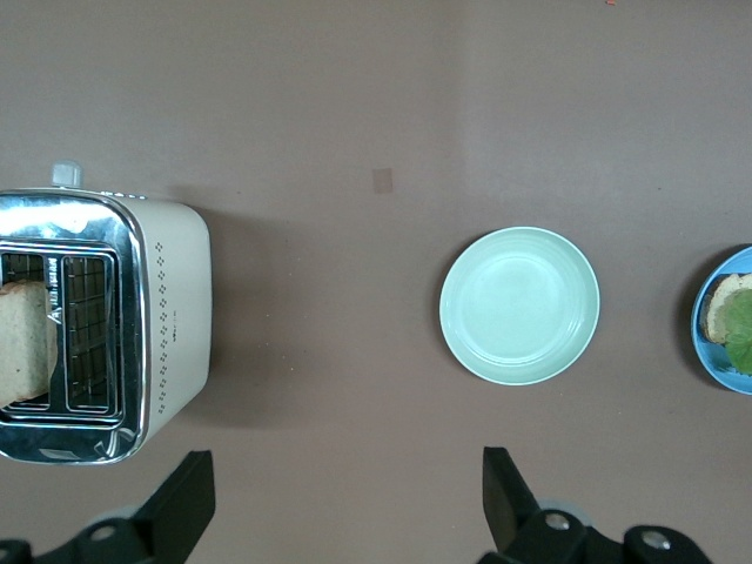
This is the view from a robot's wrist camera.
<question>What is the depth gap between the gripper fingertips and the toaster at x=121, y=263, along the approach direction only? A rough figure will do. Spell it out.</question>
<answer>Twenty-three centimetres.</answer>
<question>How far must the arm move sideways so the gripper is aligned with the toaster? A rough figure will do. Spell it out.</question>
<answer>Left: twenty-one centimetres.</answer>
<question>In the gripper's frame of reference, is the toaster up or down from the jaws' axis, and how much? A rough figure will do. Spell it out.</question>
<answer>Up: six centimetres.</answer>
